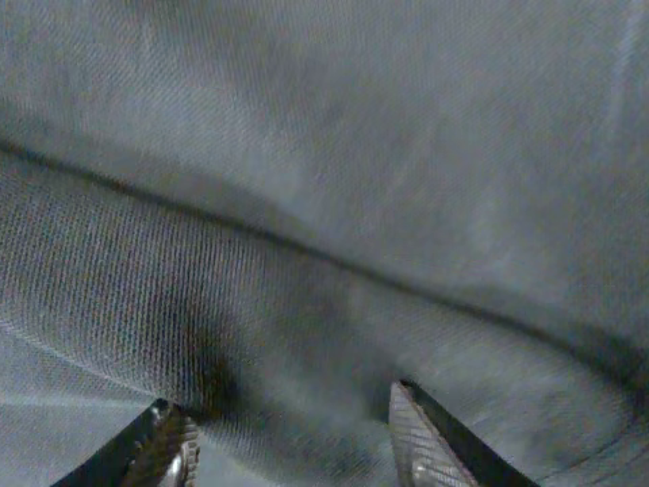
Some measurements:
Compared with the jaws, is the black fabric at (246,209) on the left or the right?

left

How far above or below the gripper's pointing line is the black fabric at (246,209) in the wrist camera image? Roughly is fine.

up by 4 centimeters

Please estimate how far the black fabric at (246,209) lies ahead of the gripper tips along its pointing axis. Roughly is fine.

2 centimeters

